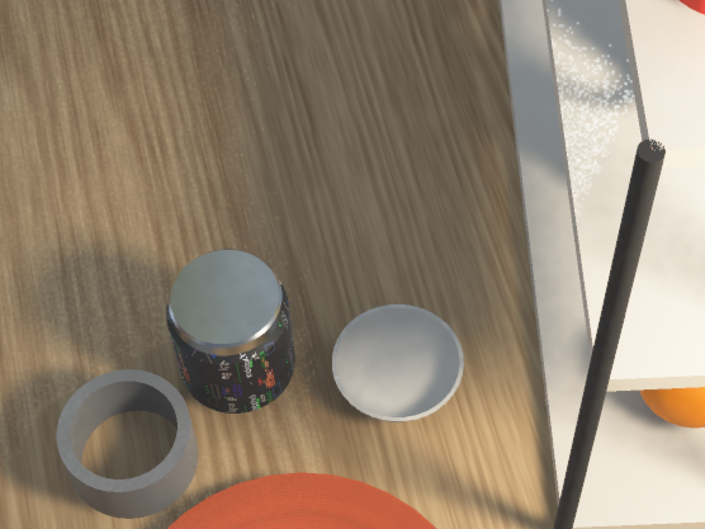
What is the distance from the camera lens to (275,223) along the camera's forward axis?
122.9 centimetres

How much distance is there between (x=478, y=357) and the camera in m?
1.162

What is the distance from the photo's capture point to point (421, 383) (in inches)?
45.17

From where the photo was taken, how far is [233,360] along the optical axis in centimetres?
107.1

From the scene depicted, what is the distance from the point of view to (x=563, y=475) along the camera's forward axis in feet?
3.593

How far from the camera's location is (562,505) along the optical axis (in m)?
1.031

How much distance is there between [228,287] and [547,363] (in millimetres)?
243

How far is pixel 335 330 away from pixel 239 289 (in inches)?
4.84

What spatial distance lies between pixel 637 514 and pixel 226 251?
33.8cm

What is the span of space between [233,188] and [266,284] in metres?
0.187

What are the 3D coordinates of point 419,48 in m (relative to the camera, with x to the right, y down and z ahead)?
(0.056, -0.182, 1.316)

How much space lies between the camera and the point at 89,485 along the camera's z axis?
106.5cm

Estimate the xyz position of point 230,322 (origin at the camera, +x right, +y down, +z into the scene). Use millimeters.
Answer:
(-84, 40, 1065)

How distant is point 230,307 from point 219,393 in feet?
0.246

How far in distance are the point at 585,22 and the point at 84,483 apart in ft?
1.507

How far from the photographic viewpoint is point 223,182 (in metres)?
1.251

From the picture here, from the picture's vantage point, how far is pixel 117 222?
4.047 feet

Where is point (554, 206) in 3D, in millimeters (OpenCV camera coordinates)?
(157, -45, 1212)
